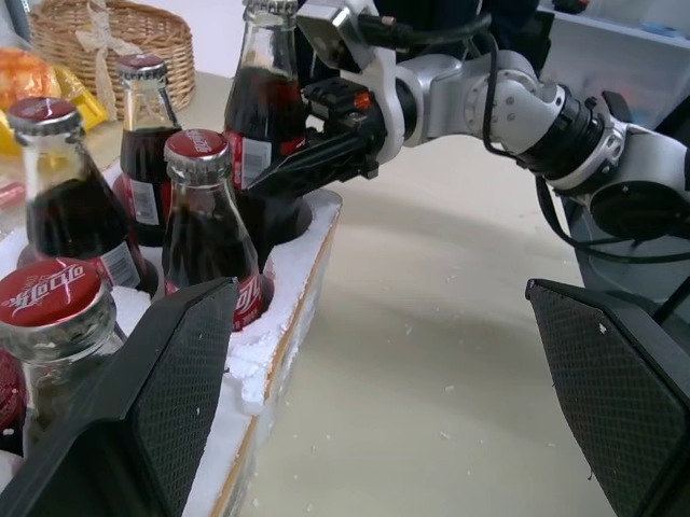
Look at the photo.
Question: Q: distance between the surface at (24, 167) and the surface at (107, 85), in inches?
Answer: 16

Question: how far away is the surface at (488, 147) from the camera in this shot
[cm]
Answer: 32

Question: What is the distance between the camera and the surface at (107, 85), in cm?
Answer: 52

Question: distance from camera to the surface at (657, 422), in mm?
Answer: 61

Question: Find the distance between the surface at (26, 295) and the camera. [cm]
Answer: 11

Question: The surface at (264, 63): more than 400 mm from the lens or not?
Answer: nope

